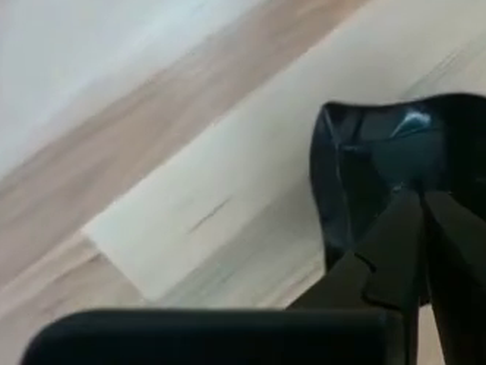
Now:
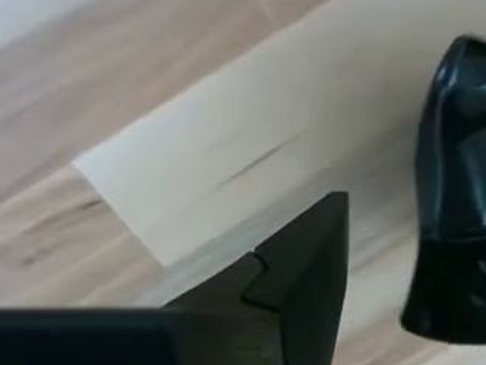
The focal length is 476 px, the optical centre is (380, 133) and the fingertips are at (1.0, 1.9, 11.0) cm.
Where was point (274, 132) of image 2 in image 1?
[222, 189]
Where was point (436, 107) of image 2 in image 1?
[333, 154]
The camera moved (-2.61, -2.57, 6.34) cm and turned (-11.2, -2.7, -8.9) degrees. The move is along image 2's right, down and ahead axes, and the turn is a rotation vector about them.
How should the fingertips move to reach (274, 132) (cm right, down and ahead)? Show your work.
In image 1: (222, 189)
Lens distortion: small
With the camera's turn undone = (222, 189) rotated by (11.2, 2.7, 8.9) degrees = (247, 73)
Disparity in y = 73 − 132 = -59 px
Pixels from centre = 73 − 133 = -60 px
Depth = (focal length × move down − pixels from centre × move ahead) / disparity = (476 × (-2.57) − (-60) × 6.34) / (-59) = (-1223.32 − (-380.4)) / (-59) = -842.92 / (-59) = 14.3 cm
Right of the camera = (x − centre x) × depth / focal length = (274 − 380) × 14.3 / 476 = -3.2 cm
Down from the camera = (y − centre y) × depth / focal length = (132 − 133) × 14.3 / 476 = 0.0 cm
From the fingertips = (right, down, depth) − fingertips = (-3.2, 0.0, 14.3) − (1.0, 1.9, 11.0) = (-4.2, -1.9, 3.3) cm
If I closed now, would that point be between the fingertips? no
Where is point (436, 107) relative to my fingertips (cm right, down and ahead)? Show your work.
In image 1: (333, 154)
Lens distortion: small
With the camera's turn undone = (333, 154) rotated by (11.2, 2.7, 8.9) degrees = (360, 55)
Disparity in x = 360 − 436 = -76 px
Pixels from centre = 360 − 380 = -20 px
Depth = (focal length × move right − pixels from centre × move ahead) / disparity = (476 × (-2.61) − (-20) × 6.34) / (-76) = (-1242.36 − (-126.8)) / (-76) = -1115.56 / (-76) = 14.7 cm
Right of the camera = (x − centre x) × depth / focal length = (436 − 380) × 14.7 / 476 = 1.7 cm
Down from the camera = (y − centre y) × depth / focal length = (107 − 133) × 14.7 / 476 = -0.8 cm
From the fingertips = (right, down, depth) − fingertips = (1.7, -0.8, 14.7) − (1.0, 1.9, 11.0) = (0.7, -2.7, 3.7) cm
If I closed now, would that point be between the fingertips? no
